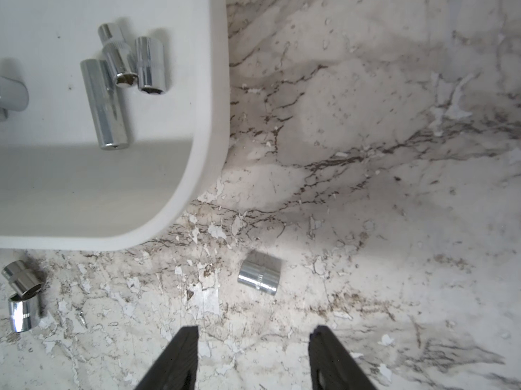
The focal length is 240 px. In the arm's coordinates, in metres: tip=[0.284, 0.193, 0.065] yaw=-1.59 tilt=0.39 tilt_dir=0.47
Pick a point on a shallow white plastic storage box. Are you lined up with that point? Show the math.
Shallow white plastic storage box: at (213, 106)
Spot straight below the gripper: (263, 289)
Gap right in the image ≈ -0.012 m
Gap up in the image ≈ 0.084 m
Image right, in the arm's axes = (cos(yaw), sin(yaw)) = (cos(-1.59), sin(-1.59)) = (-0.019, -1.000)
Image up, in the arm's axes = (-sin(yaw), cos(yaw)) = (1.000, -0.019)
Move = gap right · image right + gap up · image up = -0.012 · (-0.019, -1.000) + 0.084 · (1.000, -0.019) = (0.084, 0.010) m
Target = tip + move = (0.284, 0.193) + (0.084, 0.010) = (0.368, 0.203) m
Distance to move = √(0.084² + 0.010²) = 0.085 m
Lined up (within 0.02 m)? 0.085 ≥ 0.02, so no
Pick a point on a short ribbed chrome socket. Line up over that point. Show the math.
Short ribbed chrome socket: at (259, 278)
Spot straight below the gripper: (263, 289)
Gap right in the image ≈ -0.003 m
Gap up in the image ≈ 0.006 m
Image right, in the arm's axes = (cos(yaw), sin(yaw)) = (cos(-1.59), sin(-1.59)) = (-0.019, -1.000)
Image up, in the arm's axes = (-sin(yaw), cos(yaw)) = (1.000, -0.019)
Move = gap right · image right + gap up · image up = -0.003 · (-0.019, -1.000) + 0.006 · (1.000, -0.019) = (0.006, 0.003) m
Target = tip + move = (0.284, 0.193) + (0.006, 0.003) = (0.290, 0.196) m
Distance to move = √(0.006² + 0.003²) = 0.007 m
Lined up before moving (within 0.02 m)? 0.007 < 0.02, so yes
